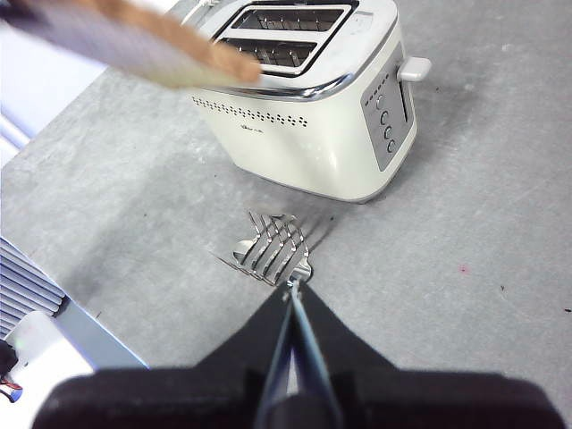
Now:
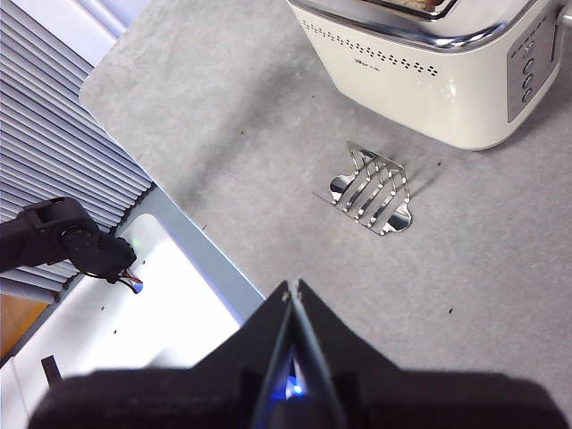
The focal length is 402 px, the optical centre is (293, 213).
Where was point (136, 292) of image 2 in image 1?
[13, 401]
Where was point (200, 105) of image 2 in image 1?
[103, 195]
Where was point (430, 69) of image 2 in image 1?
[300, 120]
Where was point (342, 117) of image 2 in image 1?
[242, 190]
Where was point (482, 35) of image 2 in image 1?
[335, 83]
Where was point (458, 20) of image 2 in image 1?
[315, 73]
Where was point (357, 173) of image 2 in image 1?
[259, 237]
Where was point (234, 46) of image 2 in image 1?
[140, 142]
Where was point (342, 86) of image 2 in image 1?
[238, 159]
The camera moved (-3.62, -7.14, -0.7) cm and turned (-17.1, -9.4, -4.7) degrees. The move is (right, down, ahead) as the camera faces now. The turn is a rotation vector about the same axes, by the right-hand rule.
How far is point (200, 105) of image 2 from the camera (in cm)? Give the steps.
Same point in image 1: (103, 195)
Lens distortion: small
Without the rotation = (103, 195) rotated by (17.1, 9.4, 4.7) degrees = (177, 61)
Parallax in y = 61 - 105 = -44 px
Pixels from centre = 61 - 213 = -152 px
Depth = (focal length * move down - pixels from centre * move ahead) / parallax = (402 * (-7.14) - (-152) * (-0.7)) / (-44) = (-2870.28 - 106.4) / (-44) = -2976.68 / (-44) = 67.7 cm
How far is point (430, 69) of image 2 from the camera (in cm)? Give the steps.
Same point in image 1: (300, 120)
Lens distortion: small
Without the rotation = (300, 120) rotated by (17.1, 9.4, 4.7) degrees = (387, -20)
Parallax in y = -20 - 69 = -89 px
Pixels from centre = -20 - 213 = -233 px
Depth = (focal length * move down - pixels from centre * move ahead) / parallax = (402 * (-7.14) - (-233) * (-0.7)) / (-89) = (-2870.28 - 163.1) / (-89) = -3033.38 / (-89) = 34.1 cm
